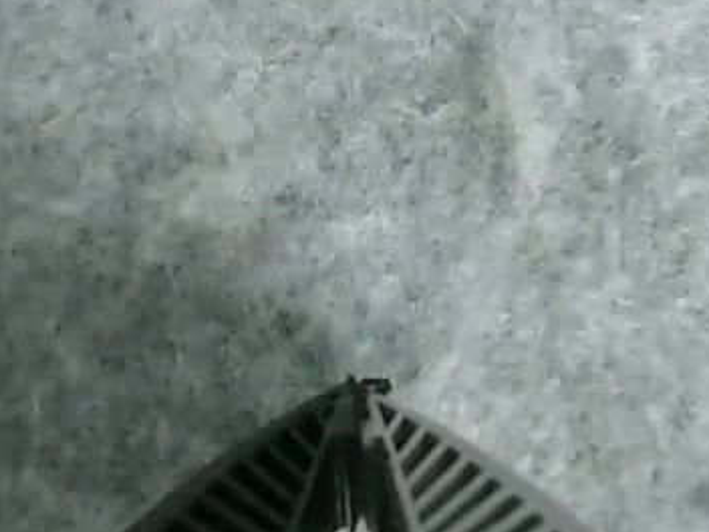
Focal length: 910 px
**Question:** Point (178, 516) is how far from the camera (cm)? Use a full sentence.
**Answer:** From the lens, point (178, 516) is about 10.1 cm away.

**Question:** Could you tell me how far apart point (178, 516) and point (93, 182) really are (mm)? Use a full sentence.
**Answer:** Going straight from point (178, 516) to point (93, 182) covers 61 mm.

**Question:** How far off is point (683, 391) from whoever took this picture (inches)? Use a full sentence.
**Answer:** Measured from the camera, point (683, 391) is 5.4 in away.

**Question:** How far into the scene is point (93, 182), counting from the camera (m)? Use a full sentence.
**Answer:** Point (93, 182) is at a depth of 0.142 m.

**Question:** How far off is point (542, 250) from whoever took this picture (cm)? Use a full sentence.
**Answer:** The depth of point (542, 250) is 14.0 cm.

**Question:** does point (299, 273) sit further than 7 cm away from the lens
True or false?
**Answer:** true

